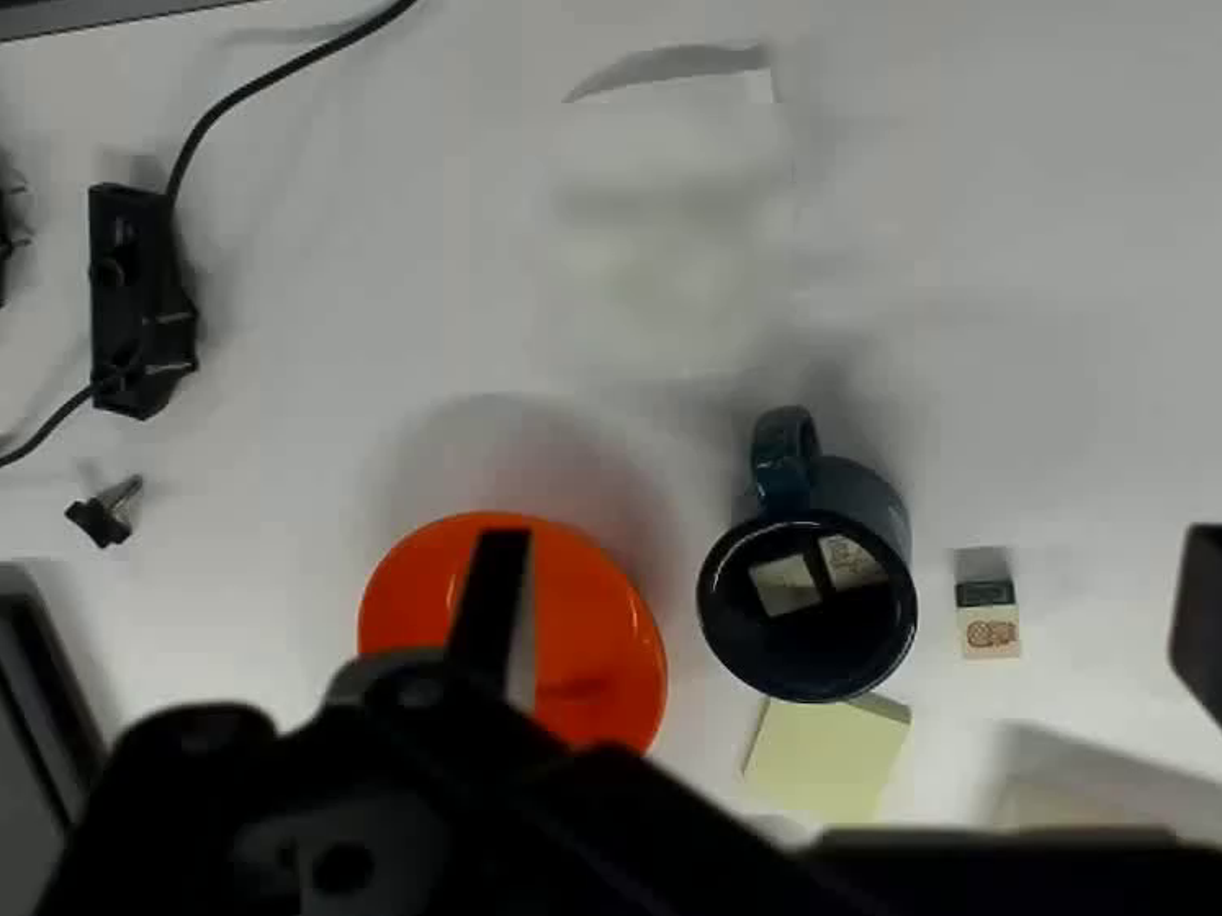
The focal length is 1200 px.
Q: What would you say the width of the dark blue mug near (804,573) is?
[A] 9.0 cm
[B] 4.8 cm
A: [A] 9.0 cm
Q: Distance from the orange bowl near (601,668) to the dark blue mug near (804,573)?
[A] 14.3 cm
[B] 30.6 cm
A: [A] 14.3 cm
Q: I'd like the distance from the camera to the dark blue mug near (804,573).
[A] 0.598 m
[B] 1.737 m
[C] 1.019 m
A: [A] 0.598 m
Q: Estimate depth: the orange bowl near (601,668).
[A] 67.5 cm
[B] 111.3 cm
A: [A] 67.5 cm
